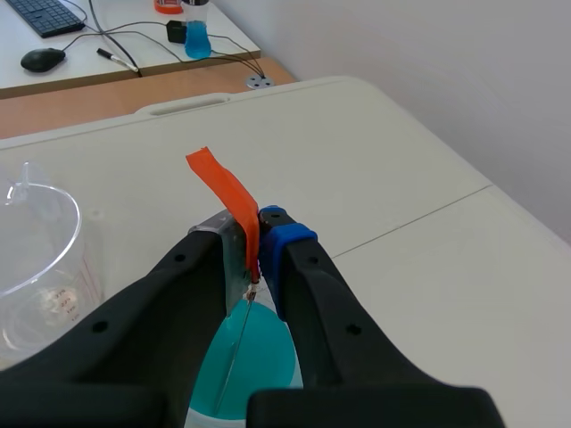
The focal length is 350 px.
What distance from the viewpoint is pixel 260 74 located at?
0.914m

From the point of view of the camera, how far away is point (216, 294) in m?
0.101

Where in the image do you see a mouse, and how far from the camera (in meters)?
(41, 60), 0.782 meters

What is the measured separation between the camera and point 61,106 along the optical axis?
731 millimetres

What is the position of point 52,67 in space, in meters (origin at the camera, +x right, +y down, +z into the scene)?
(-0.552, -0.334, 0.796)

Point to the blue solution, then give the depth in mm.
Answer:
(254, 358), 235 mm

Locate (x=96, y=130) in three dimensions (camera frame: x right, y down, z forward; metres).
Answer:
(-0.212, -0.089, 0.378)

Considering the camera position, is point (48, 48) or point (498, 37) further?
point (48, 48)

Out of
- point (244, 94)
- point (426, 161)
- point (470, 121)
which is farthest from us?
point (470, 121)

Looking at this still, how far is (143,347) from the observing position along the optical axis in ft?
0.224

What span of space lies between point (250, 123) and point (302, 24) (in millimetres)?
540

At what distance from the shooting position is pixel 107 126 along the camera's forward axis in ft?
1.259

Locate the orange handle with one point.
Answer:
(225, 191)

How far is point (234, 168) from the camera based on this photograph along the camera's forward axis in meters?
0.374

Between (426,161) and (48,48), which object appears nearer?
(426,161)

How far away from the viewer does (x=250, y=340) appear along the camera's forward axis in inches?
9.44

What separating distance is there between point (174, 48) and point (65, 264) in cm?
88.5

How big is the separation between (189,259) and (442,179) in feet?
1.230

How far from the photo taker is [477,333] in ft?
0.932

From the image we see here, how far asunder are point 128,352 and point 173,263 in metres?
0.027
